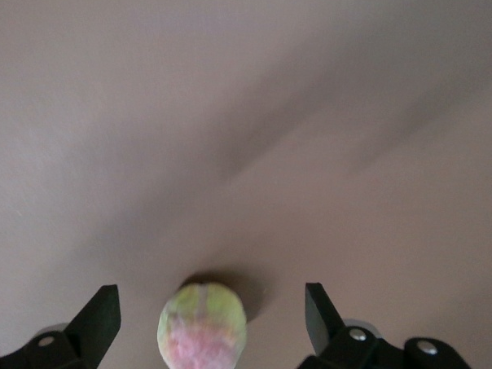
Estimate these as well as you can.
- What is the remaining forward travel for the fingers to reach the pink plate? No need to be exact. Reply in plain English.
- I don't see any pink plate in this image.
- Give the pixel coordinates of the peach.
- (203,327)
